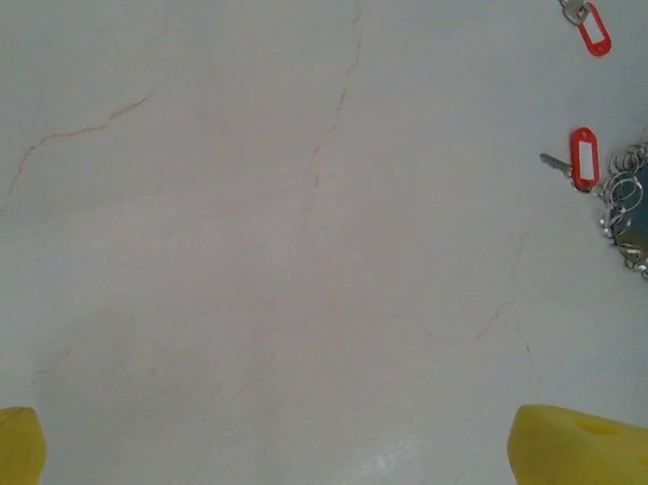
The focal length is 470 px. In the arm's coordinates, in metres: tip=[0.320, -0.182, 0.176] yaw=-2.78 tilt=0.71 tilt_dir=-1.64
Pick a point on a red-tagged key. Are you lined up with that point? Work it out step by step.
Red-tagged key: at (585, 167)
Spot straight below the gripper: (171, 379)
Offset right in the image ≈ 0.314 m
Offset up in the image ≈ 0.151 m
Image right, in the arm's axes = (cos(yaw), sin(yaw)) = (cos(-2.78), sin(-2.78)) = (-0.935, -0.354)
Image up, in the arm's axes = (-sin(yaw), cos(yaw)) = (0.354, -0.935)
Move = offset right * image right + offset up * image up = 0.314 * (-0.935, -0.354) + 0.151 * (0.354, -0.935) = (-0.240, -0.252) m
New position = tip + move = (0.320, -0.182) + (-0.240, -0.252) = (0.080, -0.434) m
Distance to move = sqrt((-0.240)^2 + (-0.252)^2) = 0.348 m
Lined up (within 0.02 m)? 0.348 >= 0.02, so no
